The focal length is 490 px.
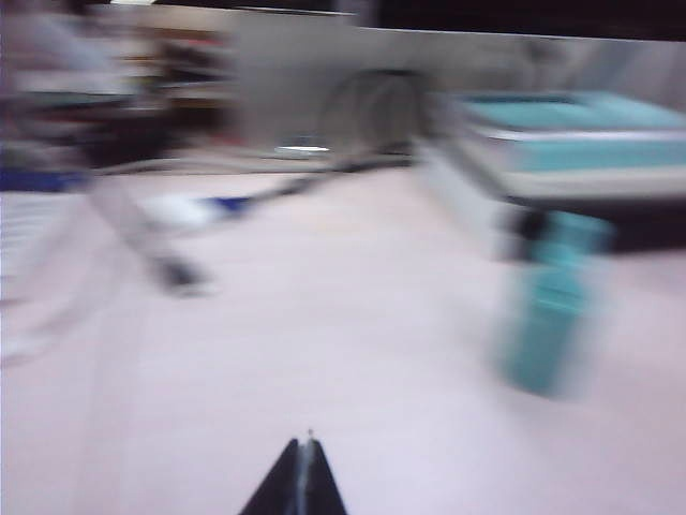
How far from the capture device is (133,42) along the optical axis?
613mm

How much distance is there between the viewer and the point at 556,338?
290 millimetres

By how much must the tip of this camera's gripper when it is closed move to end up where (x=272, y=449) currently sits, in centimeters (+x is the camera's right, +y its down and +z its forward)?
(-3.4, 6.7, 17.3)

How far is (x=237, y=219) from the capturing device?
1.583ft

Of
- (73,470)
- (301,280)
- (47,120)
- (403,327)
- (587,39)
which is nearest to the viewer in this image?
(73,470)

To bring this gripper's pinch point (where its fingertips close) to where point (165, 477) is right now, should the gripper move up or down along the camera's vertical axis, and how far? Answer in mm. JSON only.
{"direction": "down", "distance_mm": 74}

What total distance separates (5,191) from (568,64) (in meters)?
0.631

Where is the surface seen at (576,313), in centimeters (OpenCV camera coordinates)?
(12.8, 3.2, 28.0)

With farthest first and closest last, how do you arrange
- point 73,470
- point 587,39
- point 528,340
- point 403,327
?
point 587,39
point 403,327
point 528,340
point 73,470

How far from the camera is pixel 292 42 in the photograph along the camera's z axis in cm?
55.3

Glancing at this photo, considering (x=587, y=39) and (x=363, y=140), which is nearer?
(x=587, y=39)

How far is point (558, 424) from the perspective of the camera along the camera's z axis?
0.299 metres

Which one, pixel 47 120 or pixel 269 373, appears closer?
pixel 269 373

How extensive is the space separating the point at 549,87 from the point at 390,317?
42.4 cm

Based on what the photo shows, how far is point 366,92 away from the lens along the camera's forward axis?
596mm

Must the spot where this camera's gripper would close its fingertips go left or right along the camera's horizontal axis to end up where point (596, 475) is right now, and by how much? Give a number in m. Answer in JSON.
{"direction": "right", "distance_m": 0.144}

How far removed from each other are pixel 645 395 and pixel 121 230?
1.439ft

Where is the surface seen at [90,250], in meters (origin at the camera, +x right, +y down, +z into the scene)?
(-0.221, -0.007, 0.414)

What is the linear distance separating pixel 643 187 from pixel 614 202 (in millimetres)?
44

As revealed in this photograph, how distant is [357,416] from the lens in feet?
0.954

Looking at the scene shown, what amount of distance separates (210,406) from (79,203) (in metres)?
0.279

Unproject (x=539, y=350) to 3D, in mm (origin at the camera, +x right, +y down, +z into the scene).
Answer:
(115, 56, 299)

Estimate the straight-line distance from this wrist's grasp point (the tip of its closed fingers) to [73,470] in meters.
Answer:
0.215

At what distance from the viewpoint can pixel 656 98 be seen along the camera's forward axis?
28.71 inches

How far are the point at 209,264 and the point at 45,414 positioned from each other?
0.555 ft

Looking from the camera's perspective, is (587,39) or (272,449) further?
(587,39)

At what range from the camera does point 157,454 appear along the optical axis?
260 millimetres
